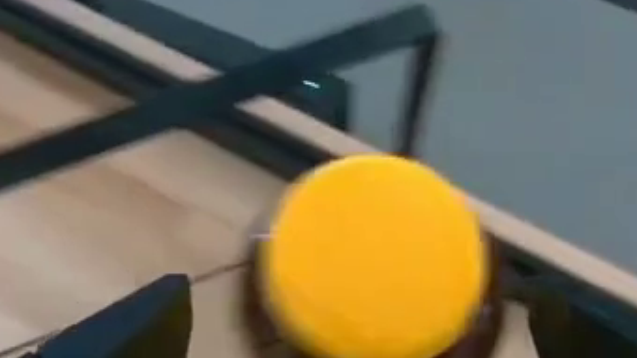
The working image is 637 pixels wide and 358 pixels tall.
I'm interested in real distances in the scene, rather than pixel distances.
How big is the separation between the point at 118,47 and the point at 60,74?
45 millimetres

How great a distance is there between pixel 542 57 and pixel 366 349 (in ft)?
4.53

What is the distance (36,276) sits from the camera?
0.32 meters

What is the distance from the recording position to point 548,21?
142.3 cm

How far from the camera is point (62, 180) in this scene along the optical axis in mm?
342

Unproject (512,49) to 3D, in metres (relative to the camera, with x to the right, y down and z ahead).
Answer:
(0.438, -0.292, 1.396)

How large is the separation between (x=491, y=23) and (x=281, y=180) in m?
1.22

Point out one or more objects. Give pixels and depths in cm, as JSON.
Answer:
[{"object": "yellow cap", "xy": [370, 265], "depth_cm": 14.0}]

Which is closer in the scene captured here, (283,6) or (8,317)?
(8,317)

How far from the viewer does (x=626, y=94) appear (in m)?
1.35

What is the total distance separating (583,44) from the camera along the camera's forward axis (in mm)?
1397

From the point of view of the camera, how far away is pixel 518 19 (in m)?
1.43

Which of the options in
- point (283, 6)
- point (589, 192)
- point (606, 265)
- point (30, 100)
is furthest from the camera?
point (283, 6)

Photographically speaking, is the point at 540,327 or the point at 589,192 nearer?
the point at 540,327

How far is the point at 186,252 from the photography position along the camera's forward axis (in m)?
0.32

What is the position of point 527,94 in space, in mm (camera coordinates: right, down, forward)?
(458, -184, 1351)

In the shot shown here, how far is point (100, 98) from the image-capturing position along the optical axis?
36.3 centimetres
